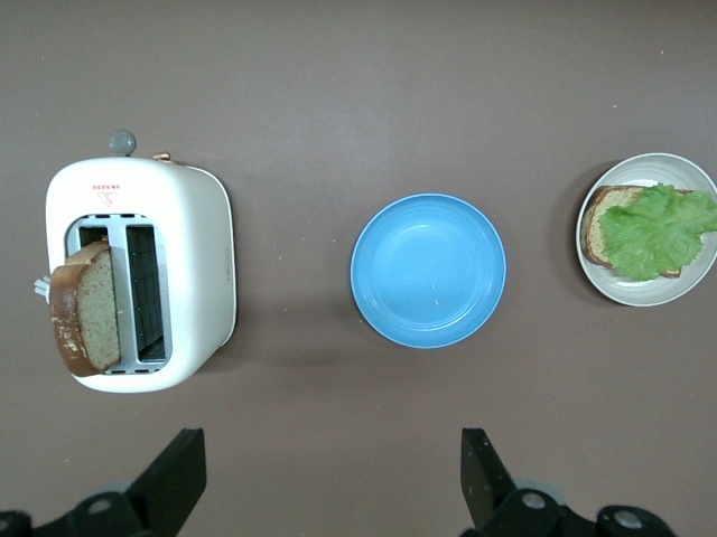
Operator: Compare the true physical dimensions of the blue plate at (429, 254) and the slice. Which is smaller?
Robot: The slice
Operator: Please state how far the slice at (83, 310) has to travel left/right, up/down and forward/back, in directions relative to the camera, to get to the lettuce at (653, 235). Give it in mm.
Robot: 592 millimetres to the right, 78 millimetres up, 195 millimetres forward
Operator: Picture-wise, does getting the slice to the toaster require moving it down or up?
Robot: Up
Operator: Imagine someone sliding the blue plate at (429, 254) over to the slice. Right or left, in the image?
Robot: Left
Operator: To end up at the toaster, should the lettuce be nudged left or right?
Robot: Left
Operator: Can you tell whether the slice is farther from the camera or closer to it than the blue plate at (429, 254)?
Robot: Closer
